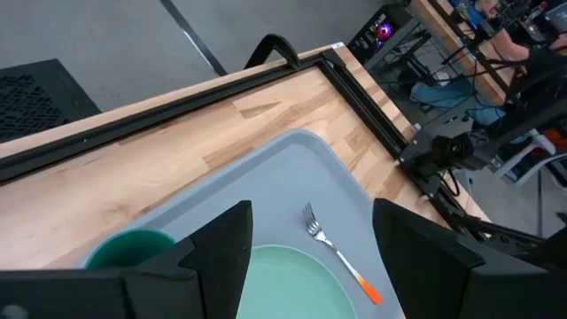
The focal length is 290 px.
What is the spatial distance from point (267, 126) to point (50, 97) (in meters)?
0.492

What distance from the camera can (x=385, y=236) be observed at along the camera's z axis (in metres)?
0.094

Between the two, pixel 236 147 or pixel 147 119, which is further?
pixel 236 147

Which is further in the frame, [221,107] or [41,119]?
[41,119]

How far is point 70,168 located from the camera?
336mm

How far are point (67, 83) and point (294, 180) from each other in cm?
58.0

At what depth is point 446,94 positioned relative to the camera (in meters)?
2.465

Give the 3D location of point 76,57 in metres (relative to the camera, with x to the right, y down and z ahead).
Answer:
(-0.988, -0.497, 1.337)

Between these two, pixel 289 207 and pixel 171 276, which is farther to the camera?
pixel 289 207

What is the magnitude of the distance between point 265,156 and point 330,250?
0.623ft

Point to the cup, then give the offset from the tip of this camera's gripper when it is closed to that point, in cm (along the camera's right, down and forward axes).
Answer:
[134, 248], offset (-15.0, 6.0, 15.2)

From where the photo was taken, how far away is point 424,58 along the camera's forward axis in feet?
9.351

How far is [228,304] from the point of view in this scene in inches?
3.02

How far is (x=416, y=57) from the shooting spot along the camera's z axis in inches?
113.32

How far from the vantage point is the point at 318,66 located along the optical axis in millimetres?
727

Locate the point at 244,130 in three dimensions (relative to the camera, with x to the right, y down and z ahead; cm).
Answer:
(-7.2, -5.6, 50.5)

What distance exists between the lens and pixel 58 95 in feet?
2.072

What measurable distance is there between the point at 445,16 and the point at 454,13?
0.145 m
